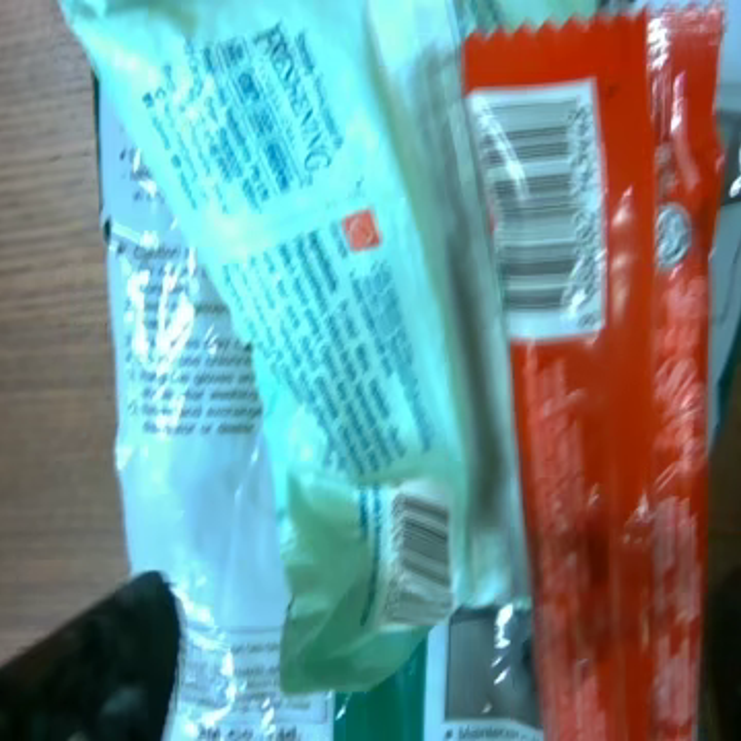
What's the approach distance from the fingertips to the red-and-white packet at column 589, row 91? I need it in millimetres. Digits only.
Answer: 20
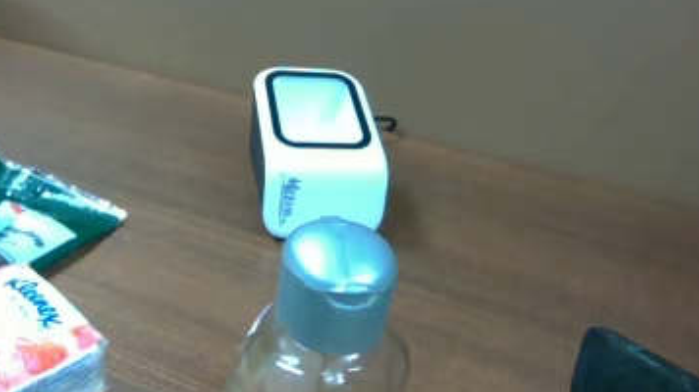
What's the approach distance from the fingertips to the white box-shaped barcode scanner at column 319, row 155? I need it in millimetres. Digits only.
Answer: 325
